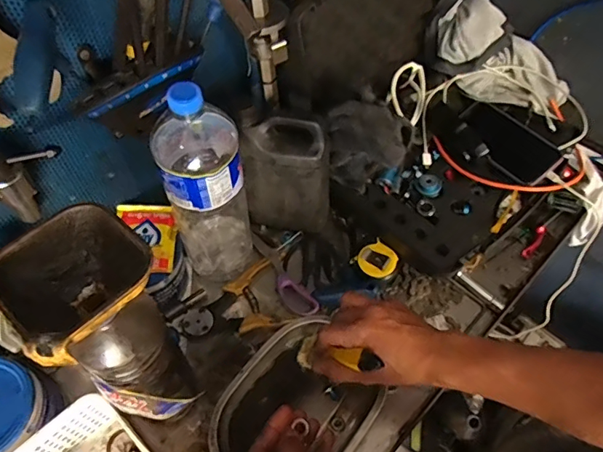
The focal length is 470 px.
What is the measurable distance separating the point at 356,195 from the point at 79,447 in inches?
18.21

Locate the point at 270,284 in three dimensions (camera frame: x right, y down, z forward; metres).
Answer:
(-0.044, 0.083, 0.666)

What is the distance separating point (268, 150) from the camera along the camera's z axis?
23.14 inches

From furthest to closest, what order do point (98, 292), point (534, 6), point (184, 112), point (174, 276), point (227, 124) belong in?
point (534, 6) > point (174, 276) > point (227, 124) > point (184, 112) > point (98, 292)

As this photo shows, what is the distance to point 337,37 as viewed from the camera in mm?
625

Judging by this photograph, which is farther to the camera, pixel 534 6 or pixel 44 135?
pixel 534 6

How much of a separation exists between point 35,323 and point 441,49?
675mm

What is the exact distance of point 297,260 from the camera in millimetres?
673

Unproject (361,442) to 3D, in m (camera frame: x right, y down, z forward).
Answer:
(0.068, 0.246, 0.534)

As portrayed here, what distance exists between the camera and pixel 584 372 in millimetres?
416

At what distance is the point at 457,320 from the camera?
2.042ft

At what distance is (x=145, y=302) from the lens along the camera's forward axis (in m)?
0.404

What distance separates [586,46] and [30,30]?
763 millimetres

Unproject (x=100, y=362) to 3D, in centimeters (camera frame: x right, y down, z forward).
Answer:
(-16.0, 11.0, 37.7)

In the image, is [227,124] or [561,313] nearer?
[227,124]

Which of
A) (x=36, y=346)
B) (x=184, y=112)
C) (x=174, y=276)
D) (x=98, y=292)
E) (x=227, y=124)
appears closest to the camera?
(x=36, y=346)

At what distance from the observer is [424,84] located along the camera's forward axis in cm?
74.8

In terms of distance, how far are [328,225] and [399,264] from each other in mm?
119

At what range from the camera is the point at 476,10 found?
0.724 metres

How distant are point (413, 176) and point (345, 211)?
0.374 feet

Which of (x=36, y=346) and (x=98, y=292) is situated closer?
(x=36, y=346)

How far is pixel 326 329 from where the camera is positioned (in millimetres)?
517

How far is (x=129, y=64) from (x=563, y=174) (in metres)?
0.648
